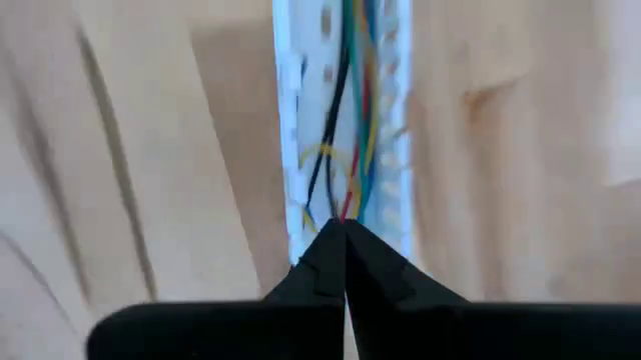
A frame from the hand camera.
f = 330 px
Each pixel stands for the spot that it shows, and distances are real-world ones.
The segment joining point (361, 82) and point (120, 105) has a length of 118 mm.
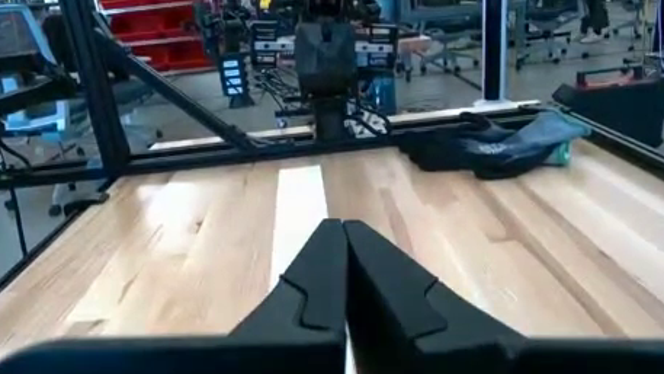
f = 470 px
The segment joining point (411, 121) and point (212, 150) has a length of 344 mm.
